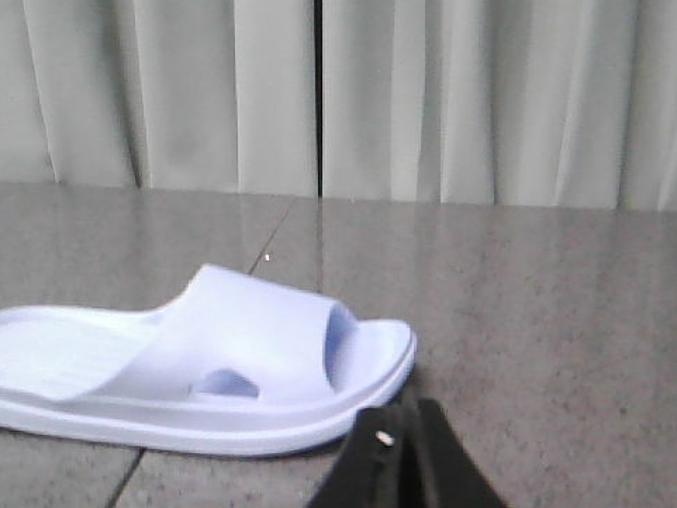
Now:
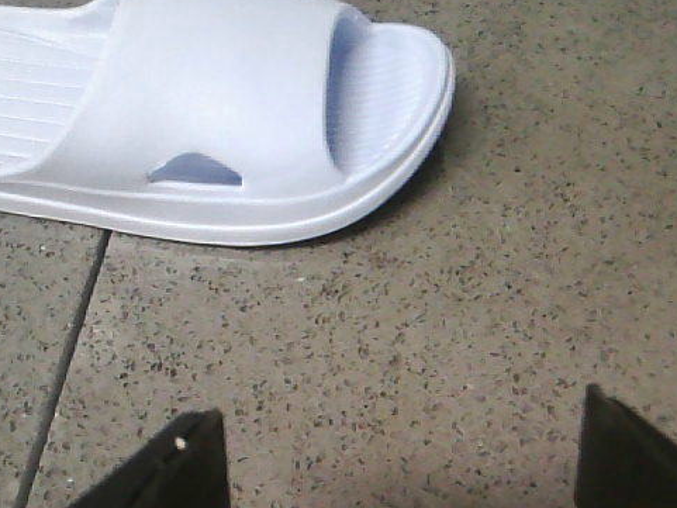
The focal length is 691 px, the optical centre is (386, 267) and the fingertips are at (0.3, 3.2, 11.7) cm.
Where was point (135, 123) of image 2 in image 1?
[188, 348]
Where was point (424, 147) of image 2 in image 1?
[395, 380]
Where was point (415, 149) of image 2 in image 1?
[388, 381]
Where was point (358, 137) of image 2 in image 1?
[347, 374]
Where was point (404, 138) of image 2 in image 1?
[380, 372]
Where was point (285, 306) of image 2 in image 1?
[282, 495]
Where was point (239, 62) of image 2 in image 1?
[267, 319]
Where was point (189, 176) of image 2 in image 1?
[220, 391]
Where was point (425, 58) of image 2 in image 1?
[395, 334]
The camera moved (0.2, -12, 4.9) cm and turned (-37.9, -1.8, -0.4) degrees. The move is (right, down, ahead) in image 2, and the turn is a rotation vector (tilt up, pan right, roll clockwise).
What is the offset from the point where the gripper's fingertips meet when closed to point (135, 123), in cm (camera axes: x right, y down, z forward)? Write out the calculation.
Same point in image 1: (188, 348)
Lens distortion: small
With the camera's turn undone = (188, 348) rotated by (37.9, 1.8, 0.4) degrees = (183, -152)
Parallax in y = -152 - 123 = -275 px
Pixels from centre = -152 - 267 = -419 px
Depth = (focal length · move down - pixels from centre · move ahead) / parallax = (691 · (-12) - (-419) · 4.9) / (-275) = (-8292 - (-2053.1)) / (-275) = -6238.9 / (-275) = 22.7 cm
Right of the camera = (x - centre x) · depth / focal length = (135 - 386) · 22.7 / 691 = -8.2 cm
Down from the camera = (y - centre y) · depth / focal length = (123 - 267) · 22.7 / 691 = -4.7 cm
Offset = (right, down, depth) - fingertips = (-8.2, -4.7, 22.7) - (0.3, 3.2, 11.7) = (-8.5, -7.9, 11.0) cm
Between the fingers? no
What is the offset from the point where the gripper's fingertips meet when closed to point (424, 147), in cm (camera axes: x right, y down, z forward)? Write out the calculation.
Same point in image 1: (395, 380)
Lens distortion: small
With the camera's turn undone = (395, 380) rotated by (37.9, 1.8, 0.4) degrees = (421, -110)
Parallax in y = -110 - 147 = -257 px
Pixels from centre = -110 - 267 = -377 px
Depth = (focal length · move down - pixels from centre · move ahead) / parallax = (691 · (-12) - (-377) · 4.9) / (-257) = (-8292 - (-1847.3)) / (-257) = -6444.7 / (-257) = 25.1 cm
Right of the camera = (x - centre x) · depth / focal length = (424 - 386) · 25.1 / 691 = 1.4 cm
Down from the camera = (y - centre y) · depth / focal length = (147 - 267) · 25.1 / 691 = -4.4 cm
Offset = (right, down, depth) - fingertips = (1.4, -4.4, 25.1) - (0.3, 3.2, 11.7) = (1.1, -7.6, 13.4) cm
Between the fingers? no
